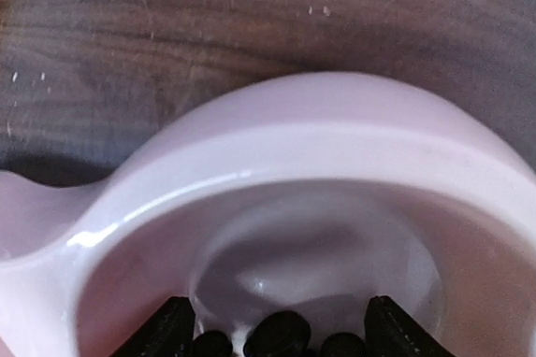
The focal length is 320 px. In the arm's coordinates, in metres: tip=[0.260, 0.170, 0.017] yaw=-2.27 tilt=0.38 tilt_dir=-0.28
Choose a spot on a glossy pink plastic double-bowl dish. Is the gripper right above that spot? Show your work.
Glossy pink plastic double-bowl dish: pixel (313, 193)
Where the gripper would land: (279, 317)
Offset right in the picture ≈ 0.011 m
Offset up in the picture ≈ 0.042 m
Picture right, in the arm's axes = (cos(yaw), sin(yaw)) = (cos(-2.27), sin(-2.27)) = (-0.644, -0.765)
Picture up, in the arm's axes = (-sin(yaw), cos(yaw)) = (0.765, -0.644)
Move = offset right × picture right + offset up × picture up = 0.011 × (-0.644, -0.765) + 0.042 × (0.765, -0.644) = (0.025, -0.035) m
New position = tip + move = (0.260, 0.170) + (0.025, -0.035) = (0.285, 0.135) m
Distance to move = √(0.025² + (-0.035)²) = 0.043 m
Lined up (within 0.02 m)? 0.043 ≥ 0.02, so no
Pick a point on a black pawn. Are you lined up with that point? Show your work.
Black pawn: pixel (342, 349)
Where the gripper would land: (279, 317)
Offset right in the picture ≈ 0.021 m
Offset up in the picture ≈ -0.010 m
Picture right, in the arm's axes = (cos(yaw), sin(yaw)) = (cos(-2.27), sin(-2.27)) = (-0.644, -0.765)
Picture up, in the arm's axes = (-sin(yaw), cos(yaw)) = (0.765, -0.644)
Move = offset right × picture right + offset up × picture up = 0.021 × (-0.644, -0.765) + (-0.010) × (0.765, -0.644) = (-0.021, -0.010) m
New position = tip + move = (0.260, 0.170) + (-0.021, -0.010) = (0.239, 0.160) m
Distance to move = √((-0.021)² + (-0.010)²) = 0.023 m
Lined up (within 0.02 m)? 0.023 ≥ 0.02, so no
